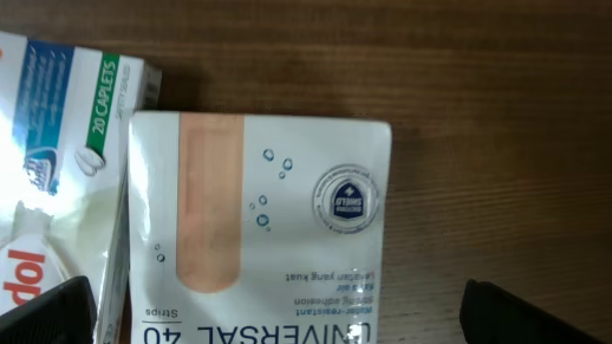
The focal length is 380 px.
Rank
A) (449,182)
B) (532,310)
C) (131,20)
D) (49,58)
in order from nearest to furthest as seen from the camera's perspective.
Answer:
(532,310)
(49,58)
(131,20)
(449,182)

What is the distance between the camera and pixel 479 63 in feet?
0.531

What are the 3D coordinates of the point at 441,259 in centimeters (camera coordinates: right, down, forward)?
(5.8, 3.8, 16.9)

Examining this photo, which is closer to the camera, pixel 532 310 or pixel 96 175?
pixel 532 310

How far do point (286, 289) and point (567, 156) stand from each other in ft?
0.461

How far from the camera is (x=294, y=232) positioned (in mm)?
119

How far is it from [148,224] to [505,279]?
0.153 meters

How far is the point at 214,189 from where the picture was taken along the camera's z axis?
4.52 inches

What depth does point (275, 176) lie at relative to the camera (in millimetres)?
117

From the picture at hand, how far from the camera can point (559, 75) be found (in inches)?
6.65

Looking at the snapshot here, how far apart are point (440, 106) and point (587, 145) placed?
0.073 meters

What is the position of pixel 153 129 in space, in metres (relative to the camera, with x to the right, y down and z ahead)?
(-0.046, -0.013, 0.112)

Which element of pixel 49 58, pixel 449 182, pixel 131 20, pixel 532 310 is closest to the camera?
pixel 532 310

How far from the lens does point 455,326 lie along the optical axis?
0.573 feet

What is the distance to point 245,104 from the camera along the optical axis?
0.483 feet

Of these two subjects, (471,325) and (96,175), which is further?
(96,175)

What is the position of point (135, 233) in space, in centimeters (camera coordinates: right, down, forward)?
(-5.1, 1.8, 11.3)

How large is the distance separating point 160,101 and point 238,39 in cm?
3.8

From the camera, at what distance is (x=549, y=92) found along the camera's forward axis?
0.169 meters

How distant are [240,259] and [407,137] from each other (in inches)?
3.37

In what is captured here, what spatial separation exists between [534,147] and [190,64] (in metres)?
0.149

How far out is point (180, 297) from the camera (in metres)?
0.116
